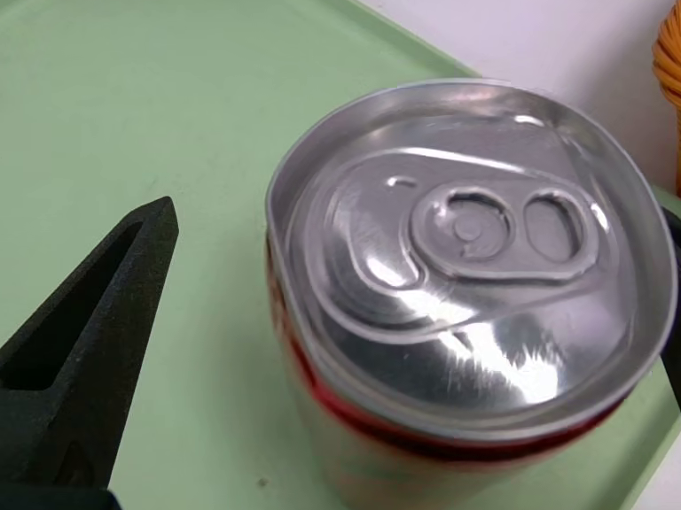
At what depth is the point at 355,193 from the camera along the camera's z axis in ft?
0.265

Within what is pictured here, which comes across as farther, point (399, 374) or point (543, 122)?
point (543, 122)

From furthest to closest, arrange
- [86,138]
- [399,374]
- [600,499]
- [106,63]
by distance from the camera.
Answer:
[106,63], [86,138], [600,499], [399,374]

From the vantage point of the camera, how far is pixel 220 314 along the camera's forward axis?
0.230 m

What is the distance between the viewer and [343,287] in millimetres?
73

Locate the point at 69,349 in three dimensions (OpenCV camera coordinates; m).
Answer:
(-0.039, 0.014, 0.084)

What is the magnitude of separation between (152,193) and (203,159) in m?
0.028

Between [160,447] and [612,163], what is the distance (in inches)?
7.11

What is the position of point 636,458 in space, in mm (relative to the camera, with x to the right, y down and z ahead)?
(103, 71, 200)

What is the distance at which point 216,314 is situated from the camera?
0.230 m

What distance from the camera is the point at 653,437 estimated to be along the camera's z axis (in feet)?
0.665

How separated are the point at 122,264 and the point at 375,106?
48mm

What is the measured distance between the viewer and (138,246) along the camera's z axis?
0.323 feet

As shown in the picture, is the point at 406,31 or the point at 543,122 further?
the point at 406,31

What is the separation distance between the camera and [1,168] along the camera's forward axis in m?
0.267

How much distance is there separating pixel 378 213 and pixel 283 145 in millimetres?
199

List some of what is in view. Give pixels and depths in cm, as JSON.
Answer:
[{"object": "can", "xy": [470, 271], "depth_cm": 7.3}]

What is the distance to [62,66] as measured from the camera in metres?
0.296
